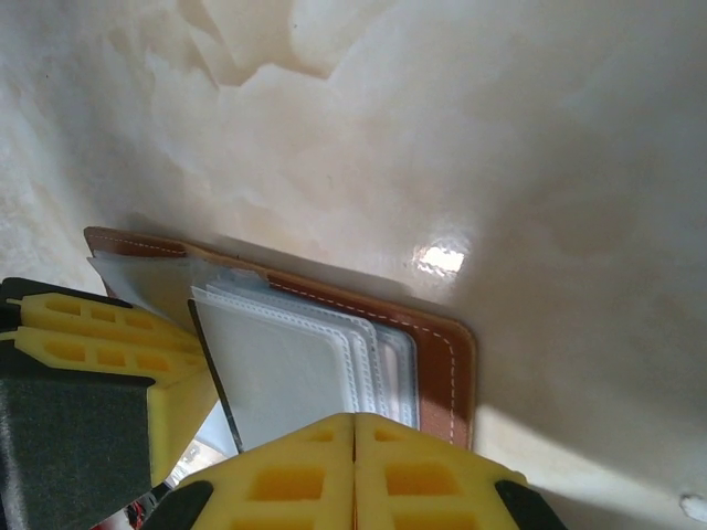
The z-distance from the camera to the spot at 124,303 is 6 inches.
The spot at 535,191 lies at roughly 3 inches from the camera.
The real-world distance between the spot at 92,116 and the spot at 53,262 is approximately 6 inches.
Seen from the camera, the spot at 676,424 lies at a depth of 3 inches.
